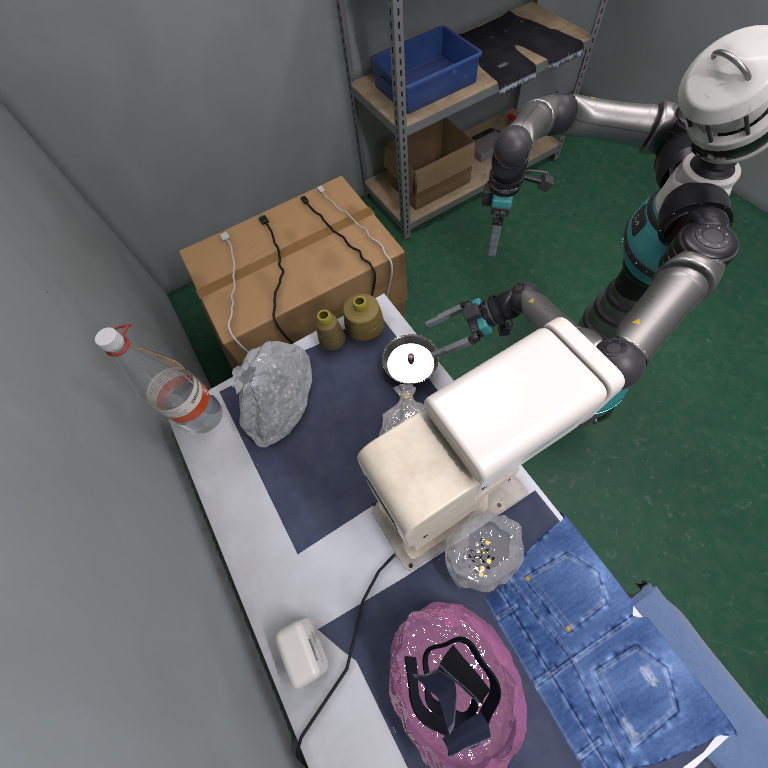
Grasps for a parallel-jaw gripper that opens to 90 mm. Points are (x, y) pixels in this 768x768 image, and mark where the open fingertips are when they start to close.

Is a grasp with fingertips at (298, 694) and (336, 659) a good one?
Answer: No

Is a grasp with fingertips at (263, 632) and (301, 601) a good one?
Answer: No

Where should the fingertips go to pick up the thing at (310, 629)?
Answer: [[279, 662], [317, 629]]

